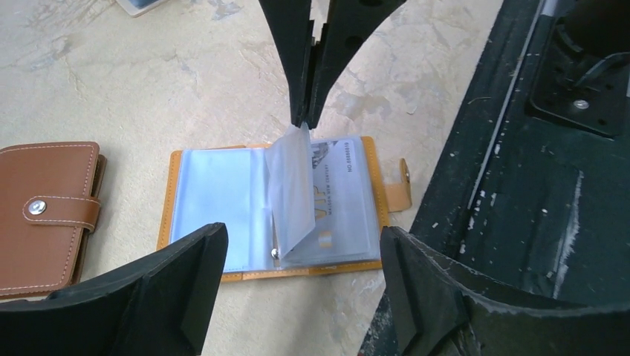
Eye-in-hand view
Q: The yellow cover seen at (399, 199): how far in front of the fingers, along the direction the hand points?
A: Around 0.066 metres to go.
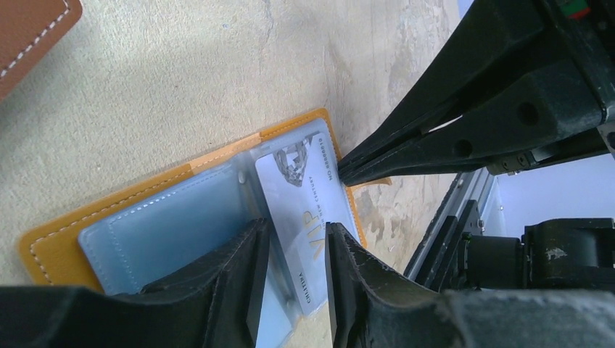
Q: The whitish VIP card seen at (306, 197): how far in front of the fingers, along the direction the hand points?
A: Around 0.024 metres to go.
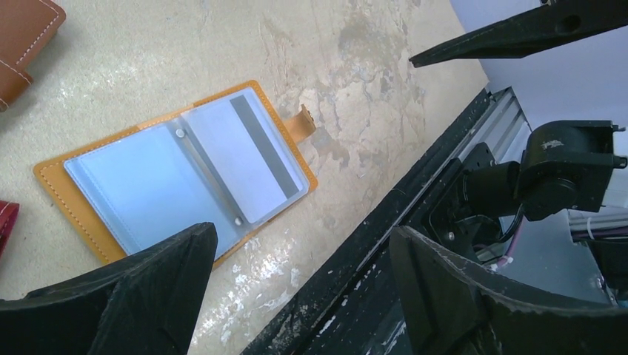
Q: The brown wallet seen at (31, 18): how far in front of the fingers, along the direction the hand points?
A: Around 0.095 metres to go.
